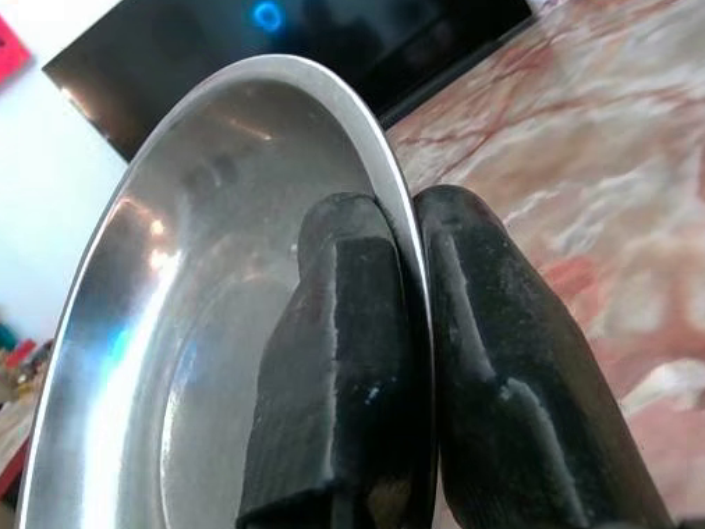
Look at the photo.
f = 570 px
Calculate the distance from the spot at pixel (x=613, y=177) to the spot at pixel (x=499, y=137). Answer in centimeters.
21.1 centimeters
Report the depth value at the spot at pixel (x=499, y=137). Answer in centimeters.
56.5 centimeters
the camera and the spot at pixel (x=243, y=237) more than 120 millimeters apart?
Yep
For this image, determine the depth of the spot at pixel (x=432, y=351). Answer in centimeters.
7.0 centimeters
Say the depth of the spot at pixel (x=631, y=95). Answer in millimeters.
443 millimeters
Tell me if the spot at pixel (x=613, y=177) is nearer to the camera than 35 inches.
Yep
